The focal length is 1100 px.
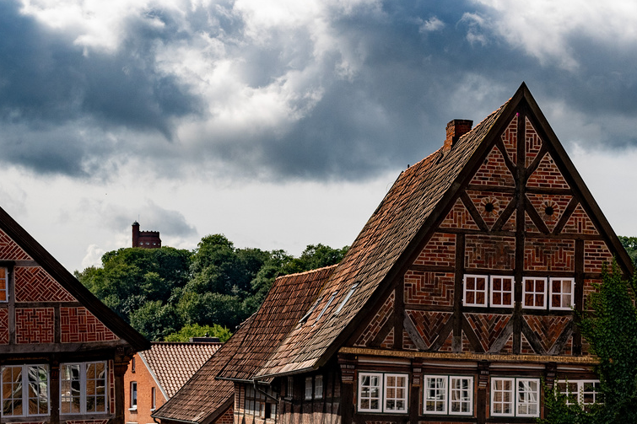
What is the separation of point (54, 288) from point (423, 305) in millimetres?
8026

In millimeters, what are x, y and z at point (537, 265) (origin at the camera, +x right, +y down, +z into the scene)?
(4592, 1139, 23099)

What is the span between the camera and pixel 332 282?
94.2 feet

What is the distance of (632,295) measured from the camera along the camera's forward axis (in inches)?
905

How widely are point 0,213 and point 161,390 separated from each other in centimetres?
2035

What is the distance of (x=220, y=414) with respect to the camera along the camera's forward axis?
110 ft

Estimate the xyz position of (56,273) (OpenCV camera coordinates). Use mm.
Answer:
(-5699, 1348, 23979)

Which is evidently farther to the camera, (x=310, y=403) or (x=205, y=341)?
(x=205, y=341)

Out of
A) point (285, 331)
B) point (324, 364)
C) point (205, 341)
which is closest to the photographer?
point (324, 364)

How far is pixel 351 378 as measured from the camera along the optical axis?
71.5 feet

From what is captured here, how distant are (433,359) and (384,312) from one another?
1.38 meters

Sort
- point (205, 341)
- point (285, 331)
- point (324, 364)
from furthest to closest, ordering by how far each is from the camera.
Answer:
point (205, 341)
point (285, 331)
point (324, 364)

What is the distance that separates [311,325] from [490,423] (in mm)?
5714

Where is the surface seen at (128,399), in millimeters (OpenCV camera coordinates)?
(-8245, 8165, 47353)

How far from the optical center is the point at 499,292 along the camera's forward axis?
902 inches

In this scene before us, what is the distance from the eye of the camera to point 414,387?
22.1 meters

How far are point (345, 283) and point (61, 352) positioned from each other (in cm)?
697

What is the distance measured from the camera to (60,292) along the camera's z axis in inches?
943

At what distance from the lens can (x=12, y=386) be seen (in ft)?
76.6

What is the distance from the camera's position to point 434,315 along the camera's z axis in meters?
22.5

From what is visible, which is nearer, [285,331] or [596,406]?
[596,406]

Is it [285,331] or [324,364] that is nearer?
[324,364]

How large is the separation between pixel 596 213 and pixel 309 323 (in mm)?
7580
